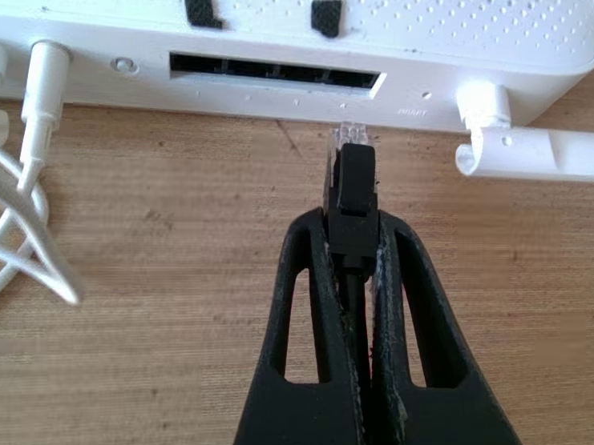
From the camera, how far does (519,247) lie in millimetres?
172

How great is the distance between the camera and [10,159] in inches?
5.66

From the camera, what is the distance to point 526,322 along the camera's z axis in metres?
0.163

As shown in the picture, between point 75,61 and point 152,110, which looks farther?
point 152,110

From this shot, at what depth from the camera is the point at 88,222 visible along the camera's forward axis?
14.8cm

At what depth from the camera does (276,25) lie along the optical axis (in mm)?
143

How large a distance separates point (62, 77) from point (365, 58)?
0.266 ft

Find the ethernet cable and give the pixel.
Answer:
(353, 187)

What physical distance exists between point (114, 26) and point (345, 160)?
6.9cm

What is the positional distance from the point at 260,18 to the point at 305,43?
0.046 feet

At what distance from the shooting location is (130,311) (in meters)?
0.141

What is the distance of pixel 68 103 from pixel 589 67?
6.24 inches

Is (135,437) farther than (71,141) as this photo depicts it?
No

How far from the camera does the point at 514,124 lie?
0.183 metres

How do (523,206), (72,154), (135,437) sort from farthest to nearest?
(523,206) → (72,154) → (135,437)

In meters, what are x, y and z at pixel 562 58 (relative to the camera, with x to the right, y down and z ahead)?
(0.081, -0.050, 0.158)

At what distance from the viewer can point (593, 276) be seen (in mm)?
174

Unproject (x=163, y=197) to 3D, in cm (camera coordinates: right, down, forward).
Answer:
(-3.9, -0.7, 15.5)
